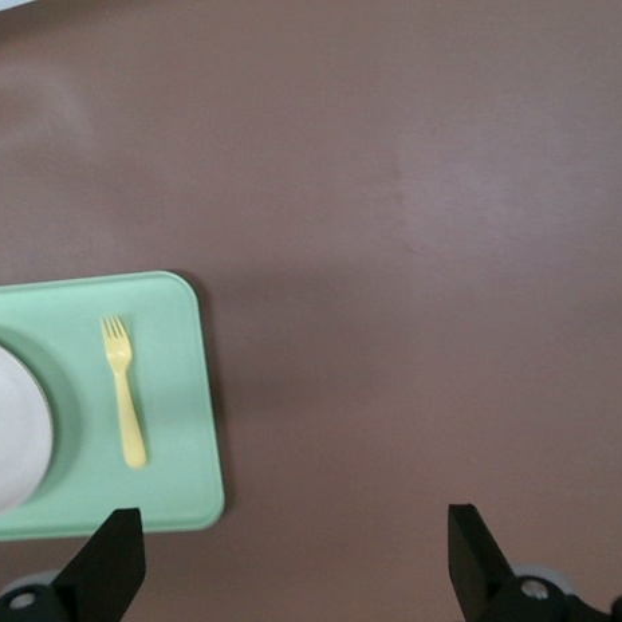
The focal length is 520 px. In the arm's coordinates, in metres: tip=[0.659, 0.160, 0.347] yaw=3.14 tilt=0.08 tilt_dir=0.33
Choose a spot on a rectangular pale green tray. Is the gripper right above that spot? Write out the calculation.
Rectangular pale green tray: pixel (46, 322)
Spot straight below the gripper: (343, 335)
Offset right in the picture ~ -0.296 m
Offset up in the picture ~ 0.016 m
Picture right, in the arm's axes = (cos(yaw), sin(yaw)) = (cos(3.14), sin(3.14)) = (-1.000, 0.002)
Picture up, in the arm's axes = (-sin(yaw), cos(yaw)) = (-0.002, -1.000)
Move = offset right * picture right + offset up * picture up = -0.296 * (-1.000, 0.002) + 0.016 * (-0.002, -1.000) = (0.296, -0.017) m
New position = tip + move = (0.659, 0.160) + (0.296, -0.017) = (0.955, 0.143) m
Distance to move = sqrt(0.296**2 + (-0.017)**2) = 0.296 m
Lined up (within 0.02 m)? 0.296 >= 0.02, so no
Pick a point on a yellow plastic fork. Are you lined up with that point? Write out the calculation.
Yellow plastic fork: pixel (117, 342)
Spot straight below the gripper: (343, 335)
Offset right in the picture ~ -0.223 m
Offset up in the picture ~ -0.005 m
Picture right, in the arm's axes = (cos(yaw), sin(yaw)) = (cos(3.14), sin(3.14)) = (-1.000, 0.002)
Picture up, in the arm's axes = (-sin(yaw), cos(yaw)) = (-0.002, -1.000)
Move = offset right * picture right + offset up * picture up = -0.223 * (-1.000, 0.002) + (-0.005) * (-0.002, -1.000) = (0.223, 0.005) m
New position = tip + move = (0.659, 0.160) + (0.223, 0.005) = (0.882, 0.165) m
Distance to move = sqrt(0.223**2 + 0.005**2) = 0.223 m
Lined up (within 0.02 m)? 0.223 >= 0.02, so no
